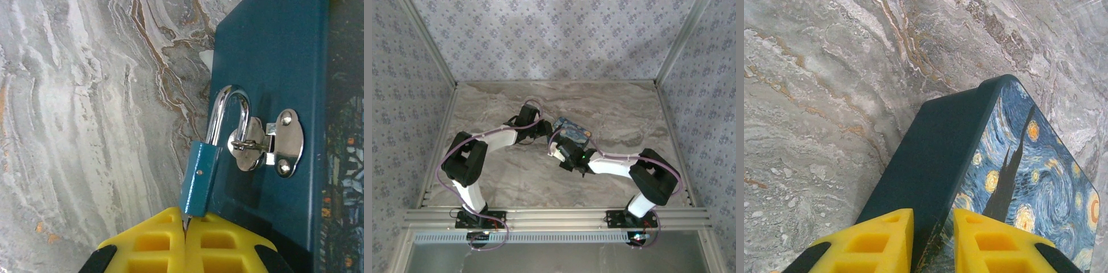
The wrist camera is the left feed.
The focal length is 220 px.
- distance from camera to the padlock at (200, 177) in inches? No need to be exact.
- 3 inches
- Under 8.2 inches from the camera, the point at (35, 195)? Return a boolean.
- true
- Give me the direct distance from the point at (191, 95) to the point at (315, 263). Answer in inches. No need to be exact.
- 4 inches
